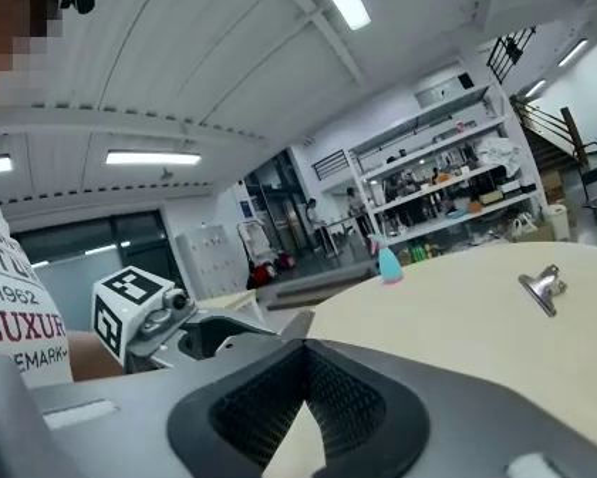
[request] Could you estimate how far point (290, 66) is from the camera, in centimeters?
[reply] Roughly 173.1 centimeters from the viewpoint.
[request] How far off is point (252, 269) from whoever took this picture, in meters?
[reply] 4.274 meters or so.
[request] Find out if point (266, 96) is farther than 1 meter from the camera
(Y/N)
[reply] Y.
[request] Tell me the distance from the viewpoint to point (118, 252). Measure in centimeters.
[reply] Around 290.2 centimeters.
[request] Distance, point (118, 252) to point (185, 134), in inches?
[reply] Just about 91.0 inches.
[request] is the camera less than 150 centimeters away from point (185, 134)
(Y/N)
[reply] N.
